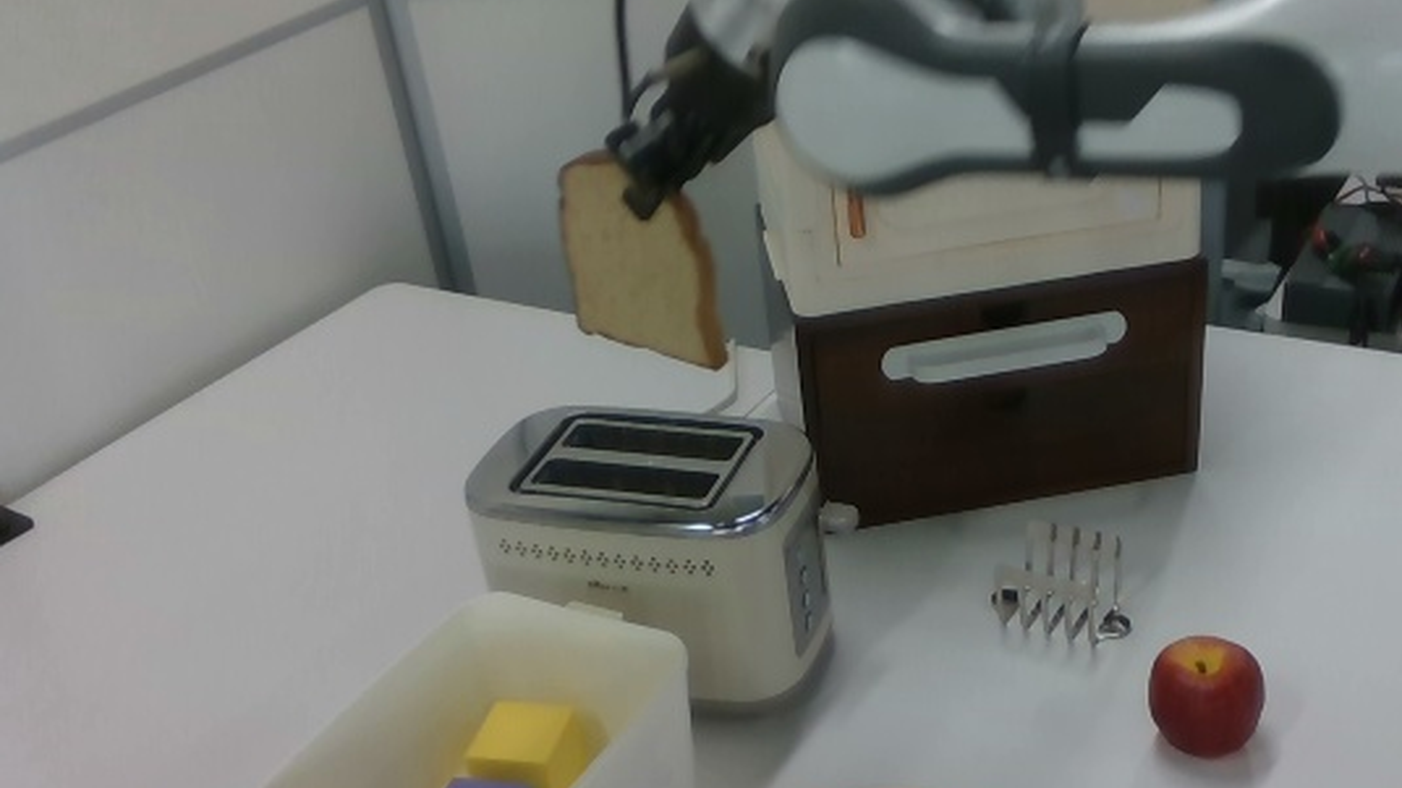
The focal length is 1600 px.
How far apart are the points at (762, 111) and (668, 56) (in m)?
0.06
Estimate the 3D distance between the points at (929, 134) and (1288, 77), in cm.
15.5
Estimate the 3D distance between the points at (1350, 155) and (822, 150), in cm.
22.8
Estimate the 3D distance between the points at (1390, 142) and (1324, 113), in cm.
3.3
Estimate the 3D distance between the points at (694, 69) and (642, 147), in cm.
6.0
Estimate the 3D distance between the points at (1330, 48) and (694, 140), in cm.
41.1
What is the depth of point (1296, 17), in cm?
62.4
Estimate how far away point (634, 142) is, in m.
0.90
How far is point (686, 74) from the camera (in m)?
0.88
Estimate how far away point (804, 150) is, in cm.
73.1
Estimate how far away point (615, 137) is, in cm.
90.3
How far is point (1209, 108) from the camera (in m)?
0.64
